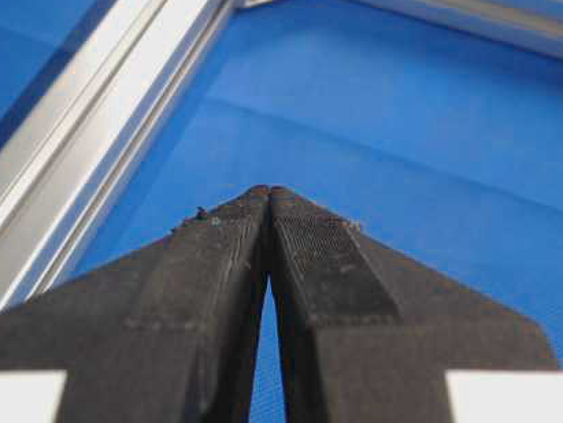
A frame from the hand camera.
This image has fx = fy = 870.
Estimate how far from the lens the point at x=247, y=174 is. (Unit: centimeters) Approx. 29.8 centimeters
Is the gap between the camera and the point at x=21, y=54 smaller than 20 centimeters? No
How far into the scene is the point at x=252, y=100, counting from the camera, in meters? Approx. 0.320 meters
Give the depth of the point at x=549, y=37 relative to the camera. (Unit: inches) Approx. 13.4 inches
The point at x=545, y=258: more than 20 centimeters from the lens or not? Yes
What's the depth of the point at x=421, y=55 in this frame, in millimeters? Approx. 342 millimeters
